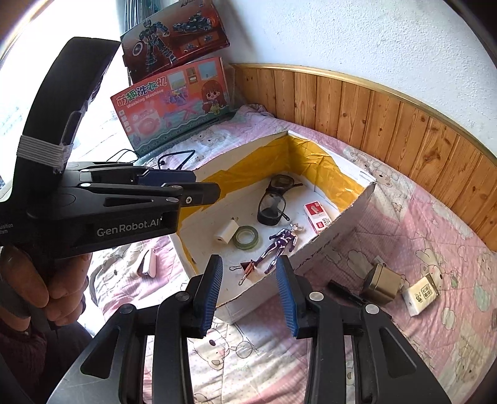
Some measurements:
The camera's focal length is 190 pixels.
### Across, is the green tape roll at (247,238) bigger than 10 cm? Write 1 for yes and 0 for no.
0

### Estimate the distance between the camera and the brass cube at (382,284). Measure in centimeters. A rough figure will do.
22 cm

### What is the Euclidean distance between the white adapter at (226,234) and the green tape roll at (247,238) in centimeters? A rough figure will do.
4 cm

